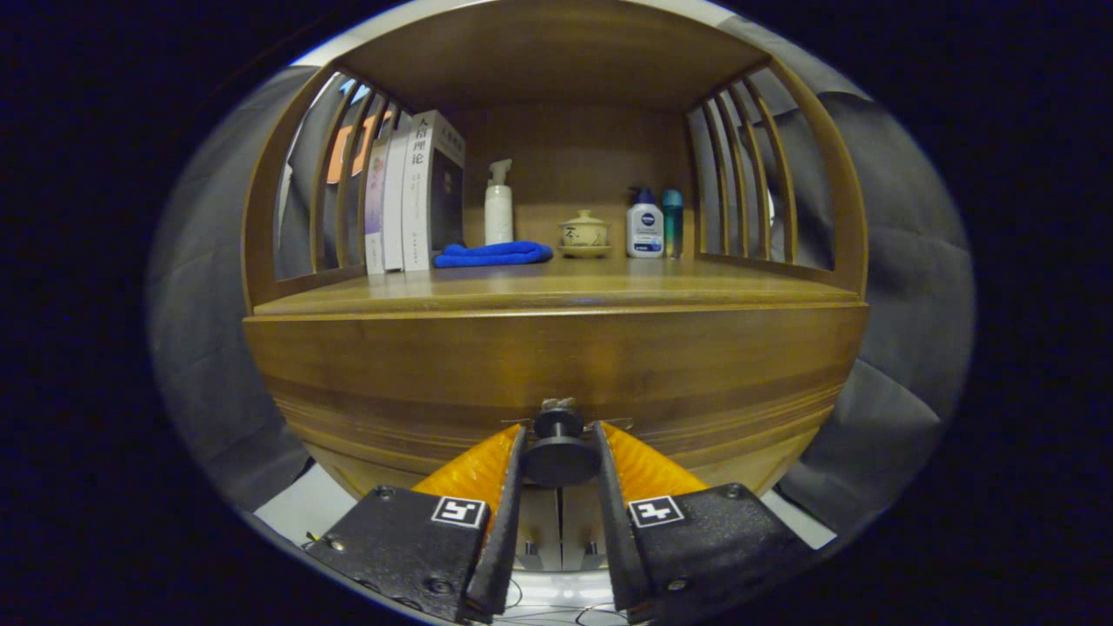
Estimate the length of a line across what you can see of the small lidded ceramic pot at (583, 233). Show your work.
Real size ≈ 7.1 cm
Opposite edges: (561, 233), (608, 233)
Size in the image = 608 - 561 = 47 px
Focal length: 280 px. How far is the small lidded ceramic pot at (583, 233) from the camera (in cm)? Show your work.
Distance from the camera = focal length · real size / size in the image = 280 · 7.1 / 47 = 42.3 cm
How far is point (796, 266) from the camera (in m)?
0.23
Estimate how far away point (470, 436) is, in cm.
14.8
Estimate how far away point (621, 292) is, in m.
0.14
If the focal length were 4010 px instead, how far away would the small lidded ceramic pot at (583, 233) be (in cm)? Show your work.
Distance from the camera = focal length · real size / size in the image = 4010 · 7.1 / 47 = 605.8 cm
